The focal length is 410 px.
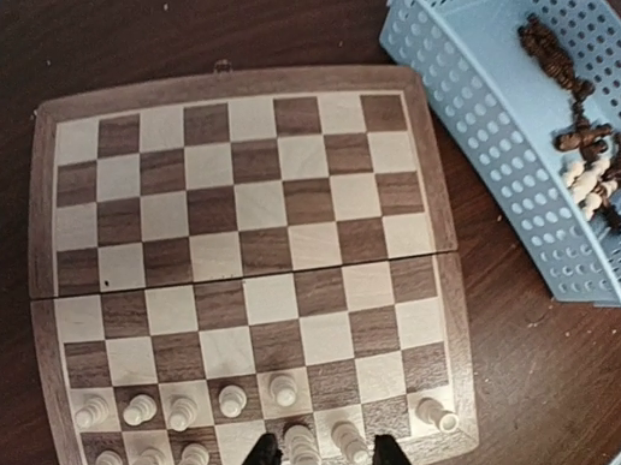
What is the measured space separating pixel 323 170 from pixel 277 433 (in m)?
0.170

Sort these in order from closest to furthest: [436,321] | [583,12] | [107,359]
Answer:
[107,359] < [436,321] < [583,12]

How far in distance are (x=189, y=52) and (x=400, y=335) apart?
0.264m

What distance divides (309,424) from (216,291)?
10.1 centimetres

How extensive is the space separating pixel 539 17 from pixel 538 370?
349 mm

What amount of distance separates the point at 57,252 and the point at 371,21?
0.307 metres

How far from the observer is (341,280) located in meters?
0.249

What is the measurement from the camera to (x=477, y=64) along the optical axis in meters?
0.226

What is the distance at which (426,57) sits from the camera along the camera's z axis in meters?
0.270

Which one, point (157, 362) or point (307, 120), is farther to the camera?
point (307, 120)

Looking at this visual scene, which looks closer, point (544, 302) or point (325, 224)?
point (325, 224)

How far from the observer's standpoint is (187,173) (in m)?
0.250

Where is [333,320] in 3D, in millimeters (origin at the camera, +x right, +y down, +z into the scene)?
(14, 54, 245)

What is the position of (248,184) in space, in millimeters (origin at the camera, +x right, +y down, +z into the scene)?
(-39, -30, 254)

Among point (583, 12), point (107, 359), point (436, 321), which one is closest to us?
point (107, 359)

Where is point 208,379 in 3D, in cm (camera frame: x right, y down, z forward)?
(-6.2, 8.8, 22.9)

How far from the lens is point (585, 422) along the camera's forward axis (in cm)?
27.8

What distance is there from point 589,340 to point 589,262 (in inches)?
4.52

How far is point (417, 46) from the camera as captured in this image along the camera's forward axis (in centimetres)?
27.0

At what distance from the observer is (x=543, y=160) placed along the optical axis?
0.722ft

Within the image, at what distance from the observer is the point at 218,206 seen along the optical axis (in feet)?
0.816

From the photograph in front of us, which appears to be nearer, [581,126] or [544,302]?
[544,302]

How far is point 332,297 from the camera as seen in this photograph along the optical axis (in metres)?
0.247
